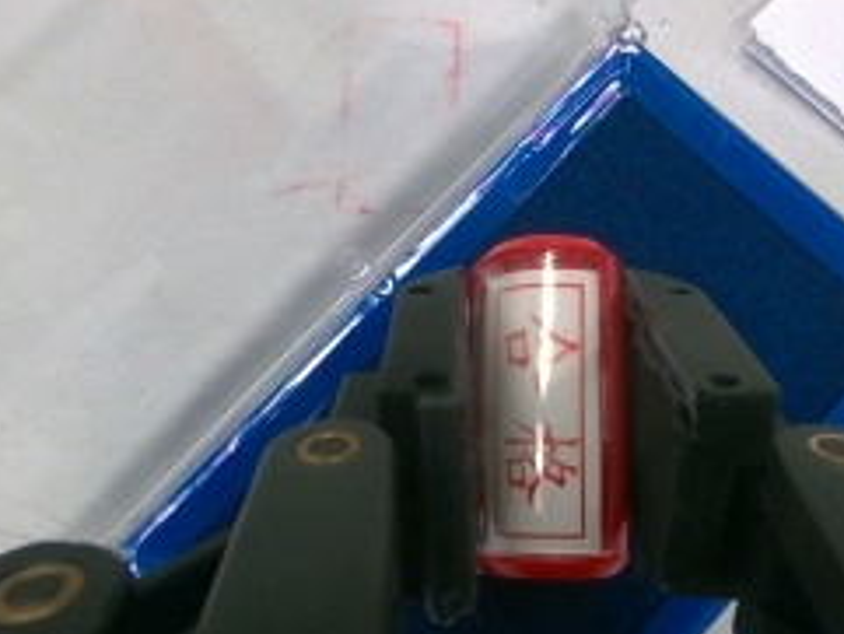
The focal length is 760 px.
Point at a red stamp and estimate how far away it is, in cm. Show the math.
Position in the image: (548, 411)
Edges: (545, 235), (554, 579)
Apparent span = sqrt((554 - 545)^2 + (579 - 235)^2) = 344 px
True span ≈ 4.8 cm
Depth = focal length * true span / apparent span = 760 * 4.8 / 344 = 10.6 cm
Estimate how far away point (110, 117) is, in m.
0.157
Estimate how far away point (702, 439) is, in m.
0.082
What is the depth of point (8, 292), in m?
0.151
